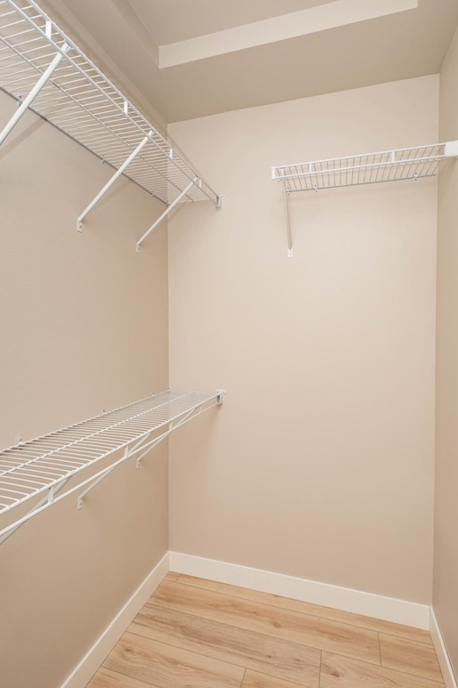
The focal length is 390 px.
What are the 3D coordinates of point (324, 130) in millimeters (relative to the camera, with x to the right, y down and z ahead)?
(449, -1011, 1802)

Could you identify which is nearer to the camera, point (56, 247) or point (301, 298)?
point (56, 247)

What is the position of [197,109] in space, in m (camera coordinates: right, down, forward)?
(-0.16, -1.19, 1.90)

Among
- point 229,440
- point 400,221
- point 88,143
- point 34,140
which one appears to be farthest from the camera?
point 229,440

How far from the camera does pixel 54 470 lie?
3.59 ft

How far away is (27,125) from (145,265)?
80cm

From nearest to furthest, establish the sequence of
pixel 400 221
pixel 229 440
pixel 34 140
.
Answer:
pixel 34 140, pixel 400 221, pixel 229 440

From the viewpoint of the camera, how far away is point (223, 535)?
2.07 meters

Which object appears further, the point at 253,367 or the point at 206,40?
the point at 253,367

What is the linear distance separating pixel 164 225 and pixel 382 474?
5.38ft

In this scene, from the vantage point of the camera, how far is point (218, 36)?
4.99ft

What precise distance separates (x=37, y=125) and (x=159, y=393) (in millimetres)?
1294

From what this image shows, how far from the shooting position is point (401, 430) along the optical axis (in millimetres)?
1776

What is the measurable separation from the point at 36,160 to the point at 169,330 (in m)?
1.09

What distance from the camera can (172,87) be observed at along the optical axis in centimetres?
172

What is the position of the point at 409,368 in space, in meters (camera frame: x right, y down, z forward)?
(0.81, 0.11, 1.75)

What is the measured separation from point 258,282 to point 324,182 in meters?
0.56

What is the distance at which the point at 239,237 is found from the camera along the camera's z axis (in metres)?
1.96

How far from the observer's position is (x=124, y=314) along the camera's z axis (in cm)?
169

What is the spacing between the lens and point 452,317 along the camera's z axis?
146cm

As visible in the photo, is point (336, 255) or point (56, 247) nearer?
point (56, 247)

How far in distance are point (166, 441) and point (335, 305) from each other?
1.15m

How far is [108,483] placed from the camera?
5.21 feet
